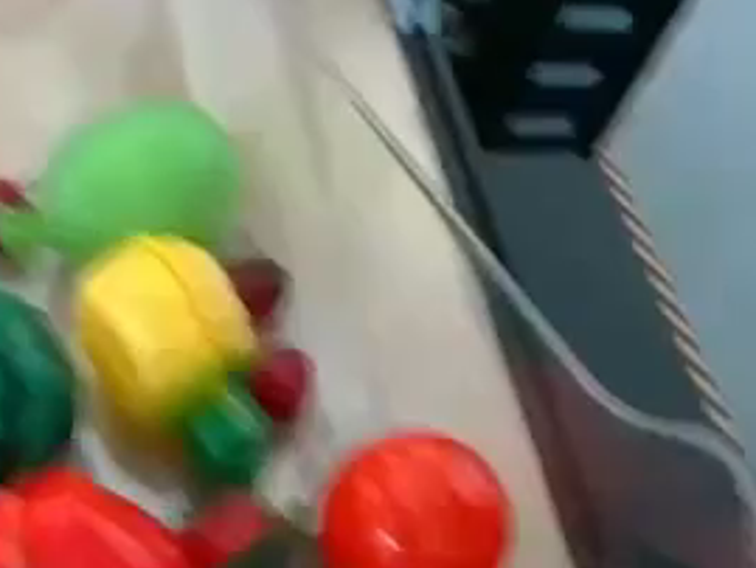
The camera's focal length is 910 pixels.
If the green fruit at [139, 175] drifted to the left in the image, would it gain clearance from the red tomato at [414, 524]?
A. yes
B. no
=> A
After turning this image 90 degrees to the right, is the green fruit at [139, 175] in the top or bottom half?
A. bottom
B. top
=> B
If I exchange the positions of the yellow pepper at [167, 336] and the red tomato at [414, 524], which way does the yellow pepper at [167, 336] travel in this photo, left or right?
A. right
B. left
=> A
